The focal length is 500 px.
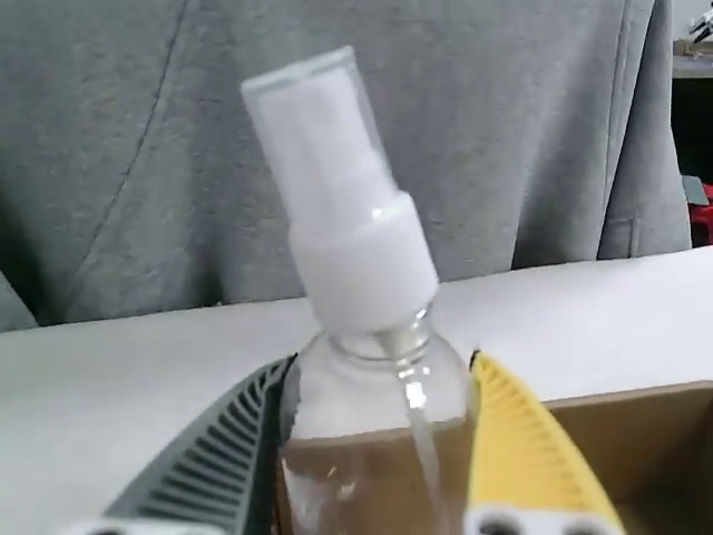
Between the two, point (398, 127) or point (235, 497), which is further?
point (398, 127)

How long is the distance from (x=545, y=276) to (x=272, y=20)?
0.236 m

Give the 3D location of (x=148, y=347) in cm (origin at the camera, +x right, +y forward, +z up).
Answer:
(-12.4, 30.0, -4.6)

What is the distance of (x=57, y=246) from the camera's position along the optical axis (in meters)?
0.307

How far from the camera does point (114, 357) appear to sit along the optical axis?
29.2cm

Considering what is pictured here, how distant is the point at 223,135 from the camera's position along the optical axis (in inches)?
11.02

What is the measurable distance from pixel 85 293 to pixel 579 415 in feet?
0.965

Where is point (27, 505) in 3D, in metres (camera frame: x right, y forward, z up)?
(-0.137, 0.207, -0.097)

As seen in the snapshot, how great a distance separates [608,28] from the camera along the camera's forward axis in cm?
29.1

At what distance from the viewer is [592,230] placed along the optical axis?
36.7cm

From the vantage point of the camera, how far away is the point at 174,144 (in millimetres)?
280

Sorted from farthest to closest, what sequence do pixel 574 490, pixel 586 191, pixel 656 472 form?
pixel 586 191
pixel 656 472
pixel 574 490

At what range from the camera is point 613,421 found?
18.7 cm

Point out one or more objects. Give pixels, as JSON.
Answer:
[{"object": "bottle", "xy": [373, 402]}]

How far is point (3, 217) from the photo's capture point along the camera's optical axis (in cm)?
29.7

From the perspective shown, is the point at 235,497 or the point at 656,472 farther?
the point at 656,472

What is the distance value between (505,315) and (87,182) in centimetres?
25.5

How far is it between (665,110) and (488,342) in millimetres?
193
